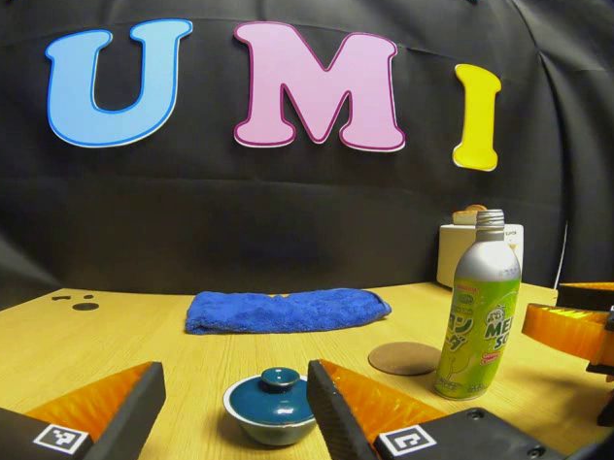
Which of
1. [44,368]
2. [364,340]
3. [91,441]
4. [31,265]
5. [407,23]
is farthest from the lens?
[407,23]

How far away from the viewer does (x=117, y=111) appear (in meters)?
0.477

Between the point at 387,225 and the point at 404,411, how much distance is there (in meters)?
0.577

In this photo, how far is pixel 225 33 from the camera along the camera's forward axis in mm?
520

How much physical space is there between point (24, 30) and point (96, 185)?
563mm

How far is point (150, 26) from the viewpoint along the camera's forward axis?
1.545 ft

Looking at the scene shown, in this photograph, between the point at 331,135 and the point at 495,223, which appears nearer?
the point at 495,223

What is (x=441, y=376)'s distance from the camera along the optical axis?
0.791ft

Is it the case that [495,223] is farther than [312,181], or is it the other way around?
[312,181]

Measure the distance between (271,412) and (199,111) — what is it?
56.3cm

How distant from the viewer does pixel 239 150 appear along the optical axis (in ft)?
1.827

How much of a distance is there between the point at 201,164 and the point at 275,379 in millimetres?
471

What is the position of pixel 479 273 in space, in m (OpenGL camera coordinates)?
(0.142, -0.038, -0.223)

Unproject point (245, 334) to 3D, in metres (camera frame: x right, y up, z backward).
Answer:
(-0.081, -0.167, -0.408)

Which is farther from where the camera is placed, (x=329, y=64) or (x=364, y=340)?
(x=329, y=64)

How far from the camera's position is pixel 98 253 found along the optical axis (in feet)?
1.710

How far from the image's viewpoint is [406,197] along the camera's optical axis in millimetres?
654

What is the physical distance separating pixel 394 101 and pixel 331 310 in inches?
19.72

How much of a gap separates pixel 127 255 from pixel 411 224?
1.980 feet

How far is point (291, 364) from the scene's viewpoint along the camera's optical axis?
32.1cm

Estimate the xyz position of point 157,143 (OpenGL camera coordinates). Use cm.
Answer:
(-27.4, 19.0, -51.5)

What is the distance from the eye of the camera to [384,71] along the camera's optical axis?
59.4 cm

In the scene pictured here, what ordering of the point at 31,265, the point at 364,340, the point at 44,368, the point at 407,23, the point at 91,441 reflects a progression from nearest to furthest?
the point at 91,441 < the point at 44,368 < the point at 364,340 < the point at 31,265 < the point at 407,23
